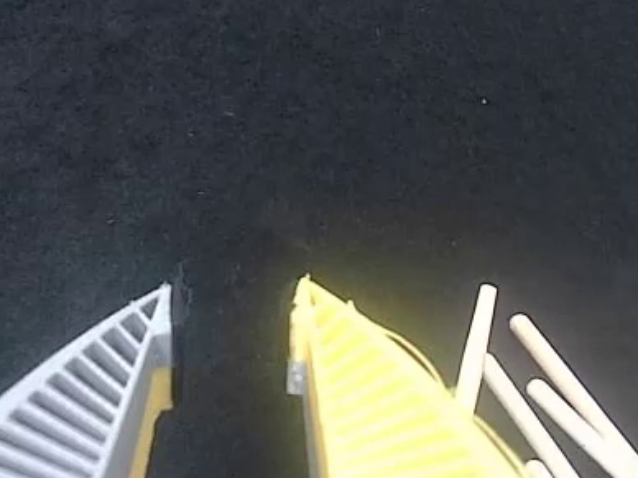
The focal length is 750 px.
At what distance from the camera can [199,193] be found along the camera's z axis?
201 millimetres

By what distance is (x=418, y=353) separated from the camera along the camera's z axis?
0.20 meters

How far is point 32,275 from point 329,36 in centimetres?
11.5

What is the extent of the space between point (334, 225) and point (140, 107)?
0.208 feet

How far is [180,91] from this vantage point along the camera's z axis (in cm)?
20.9

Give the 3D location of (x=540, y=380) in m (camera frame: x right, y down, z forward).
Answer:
(0.060, 0.038, 0.212)

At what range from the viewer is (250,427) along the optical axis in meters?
0.18

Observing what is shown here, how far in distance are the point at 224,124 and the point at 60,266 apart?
6.1 cm

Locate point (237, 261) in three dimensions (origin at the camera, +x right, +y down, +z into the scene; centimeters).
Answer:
(-2.2, 0.6, 19.7)

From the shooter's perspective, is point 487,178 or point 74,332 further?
point 487,178

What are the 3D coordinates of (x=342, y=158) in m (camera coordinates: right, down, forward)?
(0.007, -0.023, 0.218)

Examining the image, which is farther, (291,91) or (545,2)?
(545,2)

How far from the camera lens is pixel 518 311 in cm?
21.7

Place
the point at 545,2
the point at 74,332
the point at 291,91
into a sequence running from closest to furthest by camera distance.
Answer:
the point at 74,332
the point at 291,91
the point at 545,2

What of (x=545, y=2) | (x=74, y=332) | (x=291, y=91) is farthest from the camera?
(x=545, y=2)

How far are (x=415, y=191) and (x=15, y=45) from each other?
120mm

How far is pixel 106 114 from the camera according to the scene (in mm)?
199

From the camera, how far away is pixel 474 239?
0.22m

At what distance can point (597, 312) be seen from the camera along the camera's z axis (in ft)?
0.74

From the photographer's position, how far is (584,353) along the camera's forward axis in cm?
21.9

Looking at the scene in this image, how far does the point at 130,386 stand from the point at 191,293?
0.08 m

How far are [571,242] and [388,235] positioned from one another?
58mm
